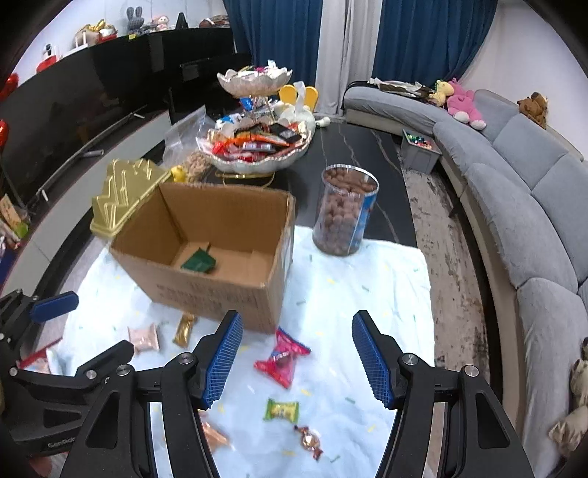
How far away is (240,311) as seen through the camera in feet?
0.869

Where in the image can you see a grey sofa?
(515, 184)

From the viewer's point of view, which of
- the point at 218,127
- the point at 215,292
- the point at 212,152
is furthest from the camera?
the point at 218,127

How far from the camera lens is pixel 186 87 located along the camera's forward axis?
50.23 inches

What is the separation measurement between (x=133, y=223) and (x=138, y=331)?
172mm

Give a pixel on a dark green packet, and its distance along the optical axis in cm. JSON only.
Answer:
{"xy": [199, 261], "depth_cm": 37.6}

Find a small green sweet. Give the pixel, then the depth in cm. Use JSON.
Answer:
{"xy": [281, 410], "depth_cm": 24.8}

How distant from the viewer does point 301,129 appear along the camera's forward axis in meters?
0.525

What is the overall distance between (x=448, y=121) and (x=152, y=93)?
2.340 meters

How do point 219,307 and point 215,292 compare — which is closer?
point 215,292

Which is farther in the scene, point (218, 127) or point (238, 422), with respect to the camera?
point (218, 127)

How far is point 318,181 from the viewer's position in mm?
586

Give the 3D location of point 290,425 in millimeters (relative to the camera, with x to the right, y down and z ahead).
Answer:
(-9, 234, 244)

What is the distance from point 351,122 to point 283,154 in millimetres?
1485

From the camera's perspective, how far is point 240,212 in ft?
1.109

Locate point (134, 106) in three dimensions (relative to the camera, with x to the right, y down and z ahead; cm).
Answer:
(-127.1, -114.7, 113.7)

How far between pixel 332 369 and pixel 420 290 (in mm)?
223

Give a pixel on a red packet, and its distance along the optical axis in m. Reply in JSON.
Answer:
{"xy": [281, 359], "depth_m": 0.281}

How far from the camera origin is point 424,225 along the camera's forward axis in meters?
1.084

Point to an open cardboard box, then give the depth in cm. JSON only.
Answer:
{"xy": [221, 291], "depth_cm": 22.8}

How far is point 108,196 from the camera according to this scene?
0.311 m

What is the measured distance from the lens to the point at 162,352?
0.294 metres
